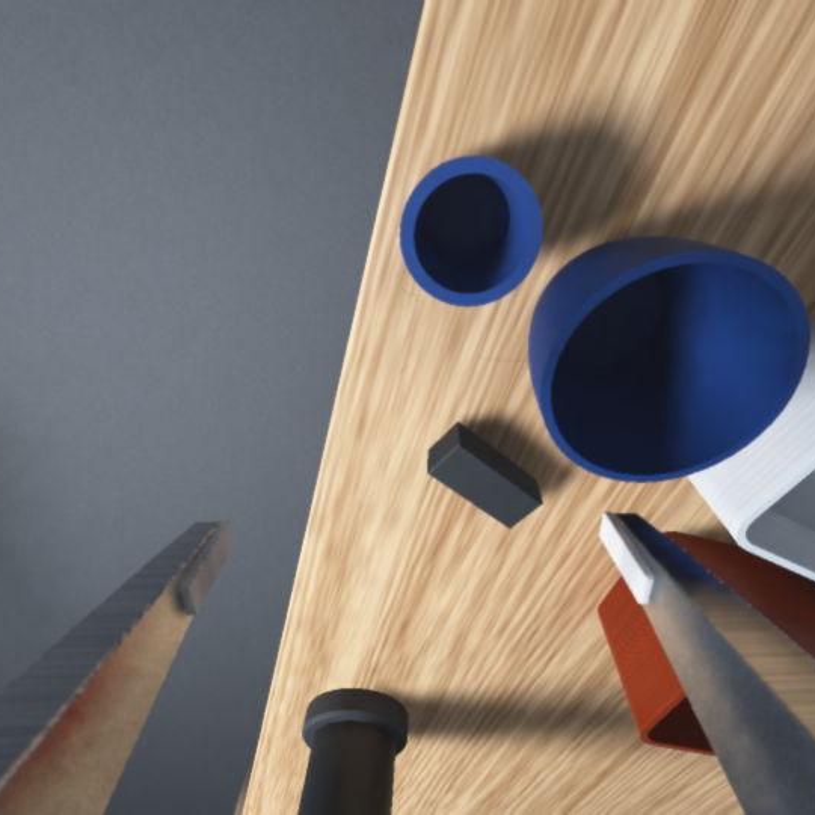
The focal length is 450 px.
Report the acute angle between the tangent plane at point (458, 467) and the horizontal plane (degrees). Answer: 0°.
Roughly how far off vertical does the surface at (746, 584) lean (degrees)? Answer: 0°.
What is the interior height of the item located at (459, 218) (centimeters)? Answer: 3.8 centimetres.
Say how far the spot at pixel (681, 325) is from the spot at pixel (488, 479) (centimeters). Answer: 11.4 centimetres.
